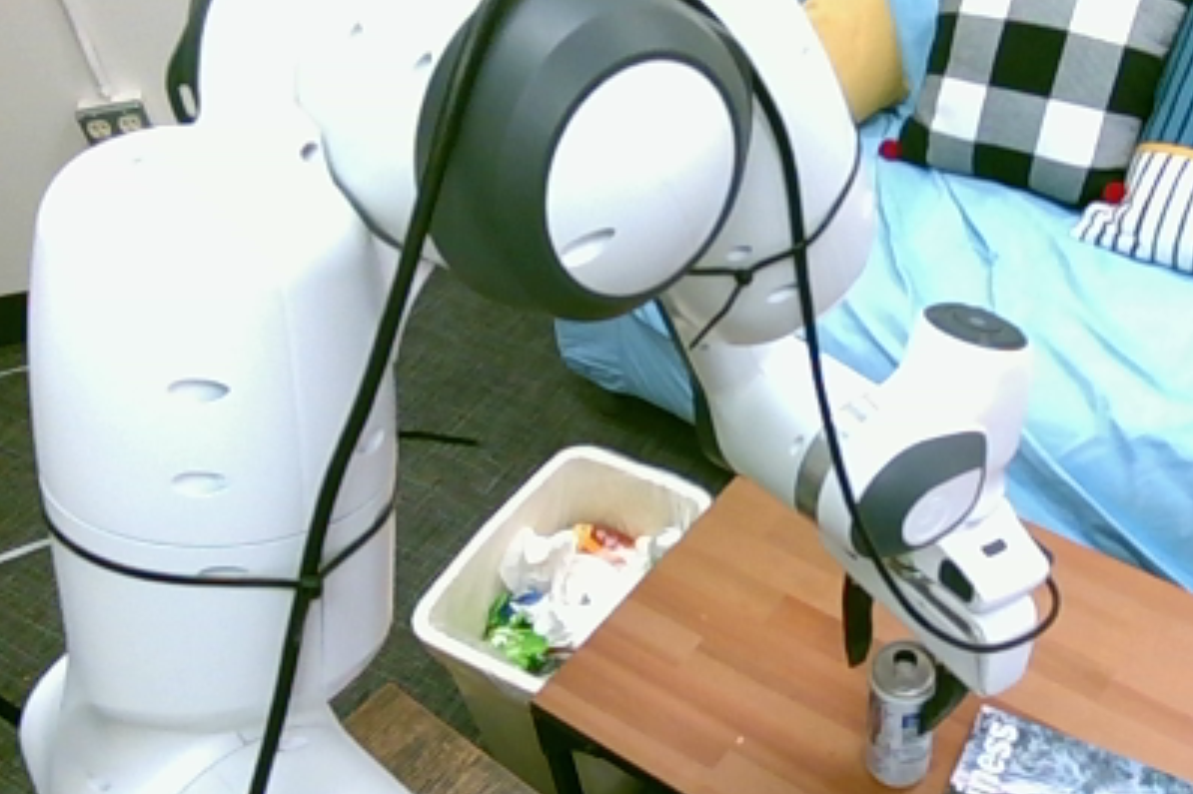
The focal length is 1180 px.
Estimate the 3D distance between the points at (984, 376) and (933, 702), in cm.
29.0
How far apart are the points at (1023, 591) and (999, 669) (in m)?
0.059
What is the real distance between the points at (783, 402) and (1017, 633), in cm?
23.2
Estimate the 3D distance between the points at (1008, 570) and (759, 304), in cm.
34.5
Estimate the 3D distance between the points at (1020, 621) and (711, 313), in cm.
37.6
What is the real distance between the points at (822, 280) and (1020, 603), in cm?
36.5
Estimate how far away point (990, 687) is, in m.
0.817
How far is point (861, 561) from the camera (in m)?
0.901
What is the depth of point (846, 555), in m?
0.916
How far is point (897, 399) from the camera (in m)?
0.703
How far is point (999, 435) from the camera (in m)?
0.748
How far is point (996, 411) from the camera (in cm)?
73.3
